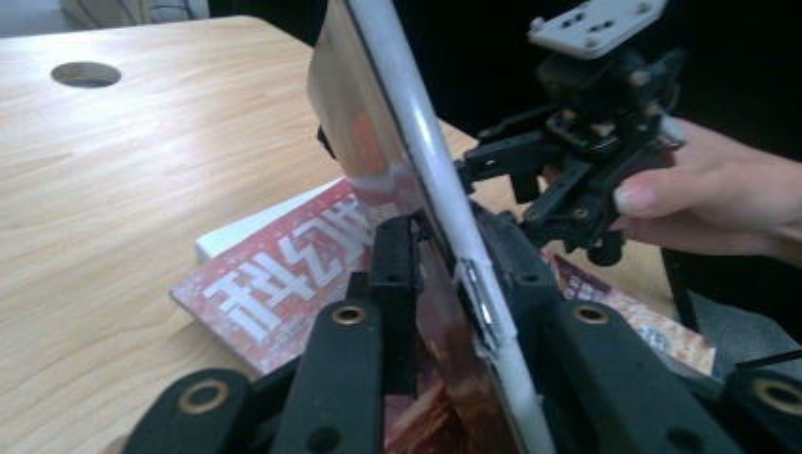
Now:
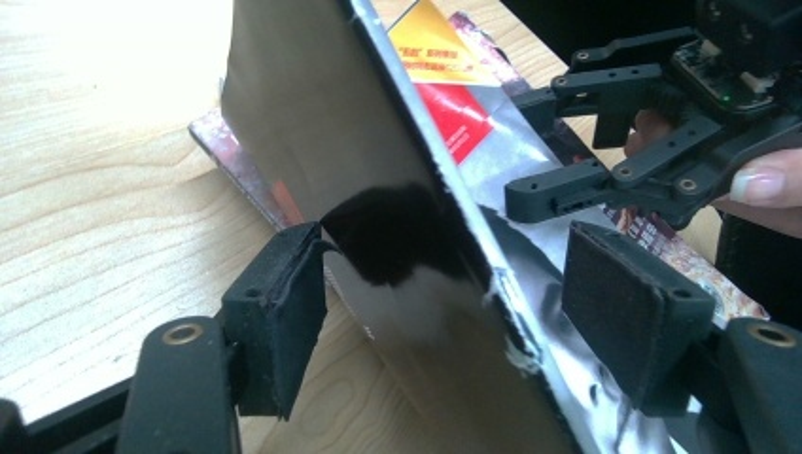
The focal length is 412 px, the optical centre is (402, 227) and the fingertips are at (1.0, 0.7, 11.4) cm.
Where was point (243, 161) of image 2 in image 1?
[212, 311]
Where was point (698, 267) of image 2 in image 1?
[639, 313]
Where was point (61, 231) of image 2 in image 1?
[73, 399]
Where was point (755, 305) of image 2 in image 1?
[700, 338]
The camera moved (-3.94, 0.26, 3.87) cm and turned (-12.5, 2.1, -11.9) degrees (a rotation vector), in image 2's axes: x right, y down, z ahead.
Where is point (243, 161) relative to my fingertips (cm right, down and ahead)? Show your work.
Same point in image 1: (212, 311)
Lens distortion: small
Corrected for the turn = (212, 311) rotated by (12.5, -2.1, 11.9) degrees = (191, 179)
Disparity in x = 191 - 243 = -52 px
Pixels from centre = 191 - 402 = -211 px
Depth = (focal length * move right - pixels from centre * move ahead) / disparity = (412 * (-3.94) - (-211) * 3.87) / (-52) = (-1623.28 - (-816.57)) / (-52) = -806.71 / (-52) = 15.5 cm
Right of the camera = (x - centre x) * depth / focal length = (243 - 402) * 15.5 / 412 = -6.0 cm
Down from the camera = (y - centre y) * depth / focal length = (161 - 227) * 15.5 / 412 = -2.5 cm
From the fingertips = (right, down, depth) - fingertips = (-6.0, -2.5, 15.5) - (1.0, 0.7, 11.4) = (-7.0, -3.2, 4.1) cm
Between the fingers? no
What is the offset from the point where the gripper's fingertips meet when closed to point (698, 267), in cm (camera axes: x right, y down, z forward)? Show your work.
Same point in image 1: (639, 313)
Lens distortion: small
Corrected for the turn = (639, 313) rotated by (12.5, -2.1, 11.9) degrees = (600, 265)
Disparity in x = 600 - 698 = -98 px
Pixels from centre = 600 - 402 = 198 px
Depth = (focal length * move right - pixels from centre * move ahead) / disparity = (412 * (-3.94) - 198 * 3.87) / (-98) = (-1623.28 - 766.26) / (-98) = -2389.54 / (-98) = 24.4 cm
Right of the camera: about 17.8 cm
Down from the camera: about 2.4 cm
From the fingertips = (right, down, depth) - fingertips = (17.8, 2.4, 24.4) - (1.0, 0.7, 11.4) = (16.8, 1.7, 13.0) cm
Between the fingers? no
